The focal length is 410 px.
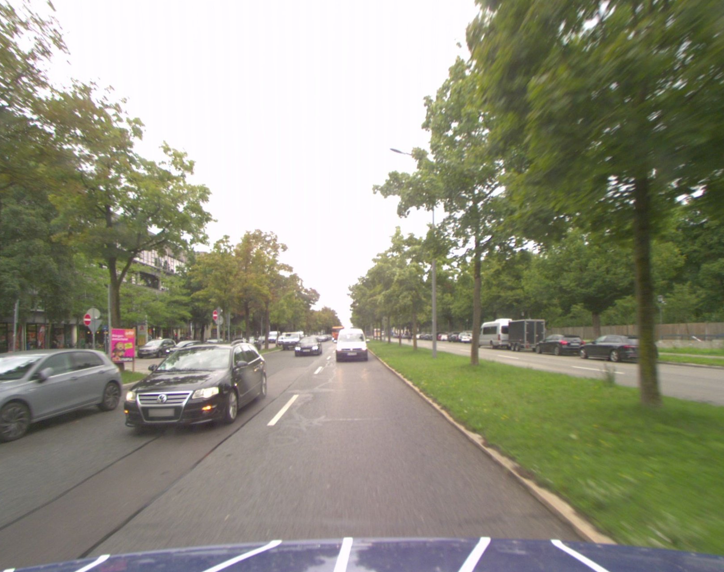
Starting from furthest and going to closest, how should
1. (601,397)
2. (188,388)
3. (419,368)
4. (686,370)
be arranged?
1. (686,370)
2. (419,368)
3. (601,397)
4. (188,388)

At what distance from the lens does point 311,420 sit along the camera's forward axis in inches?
302

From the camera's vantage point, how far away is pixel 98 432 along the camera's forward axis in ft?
23.8

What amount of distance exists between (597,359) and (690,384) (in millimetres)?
11308

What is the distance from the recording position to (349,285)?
55095 millimetres

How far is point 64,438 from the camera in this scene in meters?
6.80

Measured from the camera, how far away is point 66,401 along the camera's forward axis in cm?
738

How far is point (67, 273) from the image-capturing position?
87.6 ft

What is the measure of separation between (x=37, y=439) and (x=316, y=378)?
923 centimetres

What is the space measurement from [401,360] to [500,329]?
21.2 meters

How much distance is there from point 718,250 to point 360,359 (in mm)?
42252

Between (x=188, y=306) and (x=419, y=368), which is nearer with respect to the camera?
(x=419, y=368)

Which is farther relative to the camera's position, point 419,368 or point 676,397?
point 419,368

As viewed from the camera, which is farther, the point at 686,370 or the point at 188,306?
the point at 188,306

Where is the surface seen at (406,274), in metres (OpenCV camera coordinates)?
(2.39, -0.54, 23.01)

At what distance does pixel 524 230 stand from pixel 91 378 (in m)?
9.05

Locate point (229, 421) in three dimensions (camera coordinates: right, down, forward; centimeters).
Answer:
(-237, 239, 684)

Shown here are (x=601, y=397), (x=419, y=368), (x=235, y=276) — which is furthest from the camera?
(x=235, y=276)

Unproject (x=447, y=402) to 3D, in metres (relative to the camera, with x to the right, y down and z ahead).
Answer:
(1.67, 2.33, 7.95)

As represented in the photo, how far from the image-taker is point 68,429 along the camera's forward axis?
756 centimetres

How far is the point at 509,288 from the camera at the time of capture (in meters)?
51.1

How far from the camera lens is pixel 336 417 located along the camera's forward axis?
788cm

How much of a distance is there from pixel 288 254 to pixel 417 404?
32888 millimetres
